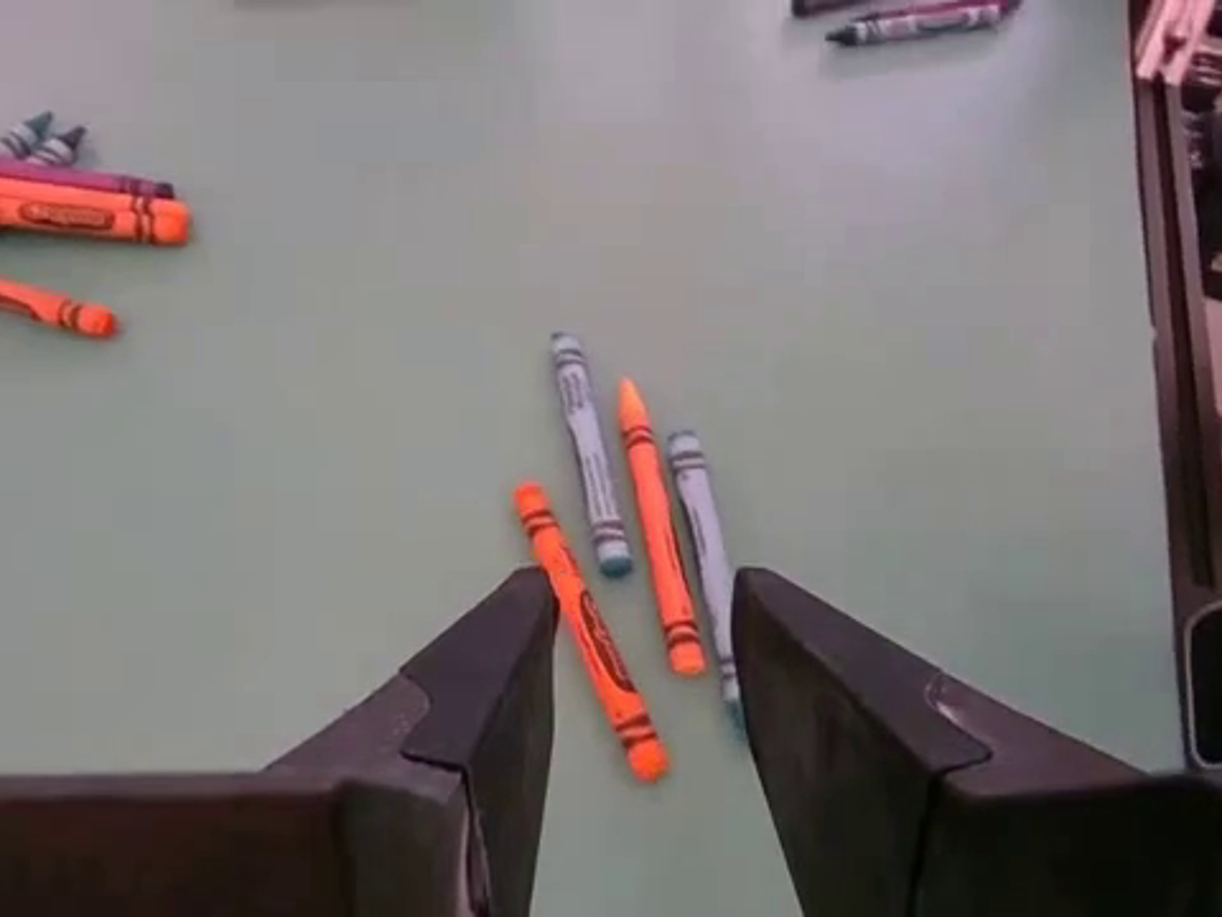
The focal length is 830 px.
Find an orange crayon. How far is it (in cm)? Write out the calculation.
Pixel: (602, 661)
Endpoints: (522, 484), (657, 778)
Size in the image = √((657 - 522)² + (778 - 484)²) = 324 px
Physical size ≈ 8.5 cm
Distance from the camera = focal length × physical size / size in the image = 830 × 8.5 / 324 = 21.8 cm
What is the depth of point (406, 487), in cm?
23.6
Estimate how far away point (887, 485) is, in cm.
25.2
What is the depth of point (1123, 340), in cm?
29.6
